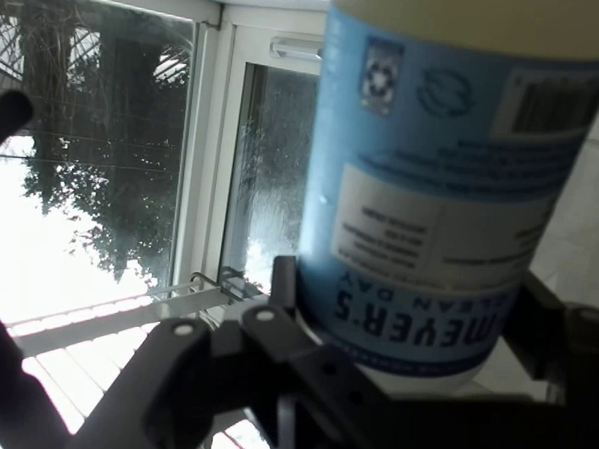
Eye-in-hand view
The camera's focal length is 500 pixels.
Query: Is the gap between the camera and point column 157, row 198 smaller than 2m? (yes/no)
Result: Yes
Query: Which of these is closer to the viewer: point column 46, row 59 or the dispenser seen at column 429, row 201?
Result: The dispenser seen at column 429, row 201
Query: What distance is point column 135, row 182 from the camera at (m)?
Result: 0.579m
